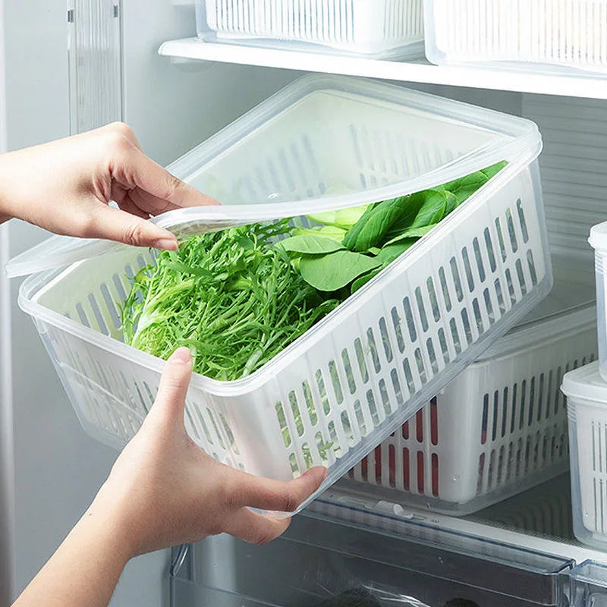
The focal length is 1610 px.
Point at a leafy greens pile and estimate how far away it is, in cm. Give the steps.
Pixel: (273, 278)
Edge pixels: (127, 341), (504, 165)
Apparent size = √((504 − 127)² + (341 − 165)²) = 416 px
True size ≈ 22.9 cm
Depth = focal length × true size ÷ apparent size = 1610 × 22.9 ÷ 416 = 88.6 cm
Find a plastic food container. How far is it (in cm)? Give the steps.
Pixel: (362, 330)
Edge pixels: (70, 394), (536, 174)
Apparent size = √((536 − 70)² + (394 − 174)²) = 515 px
True size ≈ 28.7 cm
Depth = focal length × true size ÷ apparent size = 1610 × 28.7 ÷ 515 = 89.7 cm
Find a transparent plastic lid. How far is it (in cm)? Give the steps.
Pixel: (325, 158)
Edge pixels: (7, 268), (526, 120)
Apparent size = √((526 − 7)² + (268 − 120)²) = 540 px
True size ≈ 32.4 cm
Depth = focal length × true size ÷ apparent size = 1610 × 32.4 ÷ 540 = 96.6 cm
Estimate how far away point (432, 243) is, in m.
0.87
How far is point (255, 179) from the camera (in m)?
0.96
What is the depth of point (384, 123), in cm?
98.6
